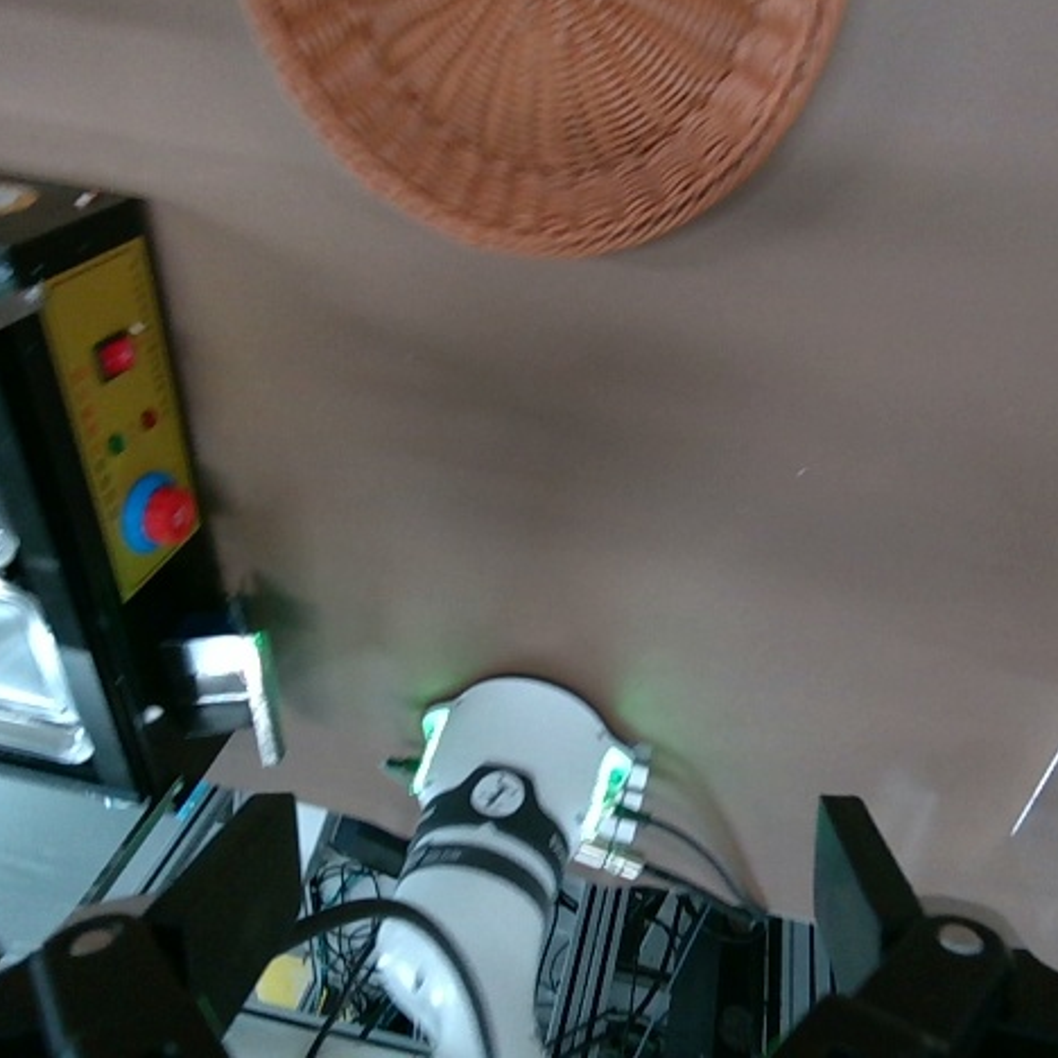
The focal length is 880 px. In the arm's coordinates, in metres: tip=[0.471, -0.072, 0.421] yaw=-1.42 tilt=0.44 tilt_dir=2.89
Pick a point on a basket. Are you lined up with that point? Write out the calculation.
Basket: pixel (541, 114)
Going straight down, the gripper lands at: (733, 233)
Gap right in the image: about -0.109 m
Gap up in the image: about 0.064 m
Image right, in the arm's axes = (cos(yaw), sin(yaw)) = (cos(-1.42), sin(-1.42)) = (0.150, -0.989)
Image up, in the arm's axes = (-sin(yaw), cos(yaw)) = (0.989, 0.150)
Move = gap right * image right + gap up * image up = -0.109 * (0.150, -0.989) + 0.064 * (0.989, 0.150) = (0.047, 0.117) m
New position = tip + move = (0.471, -0.072) + (0.047, 0.117) = (0.518, 0.045) m
Distance to move = sqrt(0.047^2 + 0.117^2) = 0.126 m
Lined up (within 0.02 m)? 0.126 >= 0.02, so no
